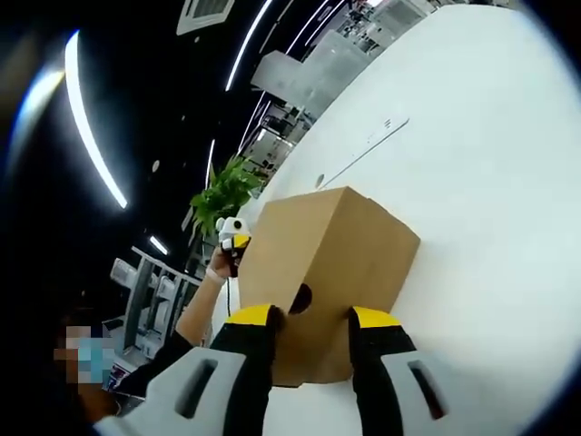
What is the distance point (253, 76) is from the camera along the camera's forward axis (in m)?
3.74

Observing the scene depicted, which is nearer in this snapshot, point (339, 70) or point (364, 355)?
point (364, 355)

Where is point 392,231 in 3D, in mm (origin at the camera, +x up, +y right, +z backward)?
(-7, 64, -126)

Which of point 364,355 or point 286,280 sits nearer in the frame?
point 364,355

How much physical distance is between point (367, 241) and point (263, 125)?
5325 mm

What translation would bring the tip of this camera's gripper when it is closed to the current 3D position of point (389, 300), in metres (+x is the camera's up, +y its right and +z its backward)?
(-0.008, 0.059, -0.007)

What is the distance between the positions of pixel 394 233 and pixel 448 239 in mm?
58

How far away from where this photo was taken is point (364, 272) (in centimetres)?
11.8

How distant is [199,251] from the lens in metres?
4.21

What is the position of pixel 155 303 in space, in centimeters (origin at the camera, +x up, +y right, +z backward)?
(-103.2, -185.6, -169.5)

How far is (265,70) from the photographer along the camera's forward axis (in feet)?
11.69

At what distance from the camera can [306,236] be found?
123 millimetres

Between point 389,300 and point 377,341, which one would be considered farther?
point 389,300

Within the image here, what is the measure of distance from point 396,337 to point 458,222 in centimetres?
11.7

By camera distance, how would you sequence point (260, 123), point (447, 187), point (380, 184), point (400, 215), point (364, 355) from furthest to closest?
point (260, 123) → point (380, 184) → point (400, 215) → point (447, 187) → point (364, 355)

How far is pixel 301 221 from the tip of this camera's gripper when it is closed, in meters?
0.06

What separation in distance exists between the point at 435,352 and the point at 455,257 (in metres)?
0.08

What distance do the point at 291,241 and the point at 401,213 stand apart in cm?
13.1

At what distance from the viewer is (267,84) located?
12.558ft

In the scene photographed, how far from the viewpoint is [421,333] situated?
111 millimetres

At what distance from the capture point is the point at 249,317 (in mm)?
93

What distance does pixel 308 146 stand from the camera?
771 millimetres

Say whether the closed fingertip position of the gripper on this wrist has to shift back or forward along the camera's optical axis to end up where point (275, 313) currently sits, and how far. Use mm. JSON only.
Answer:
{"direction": "back", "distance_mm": 22}

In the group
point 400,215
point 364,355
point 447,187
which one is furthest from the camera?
point 400,215

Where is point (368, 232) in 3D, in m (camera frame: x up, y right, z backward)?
(-0.007, 0.042, -0.117)

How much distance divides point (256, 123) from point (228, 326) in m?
5.54

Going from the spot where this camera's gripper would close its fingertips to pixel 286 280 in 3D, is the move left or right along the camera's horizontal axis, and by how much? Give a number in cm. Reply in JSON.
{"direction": "left", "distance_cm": 2.2}
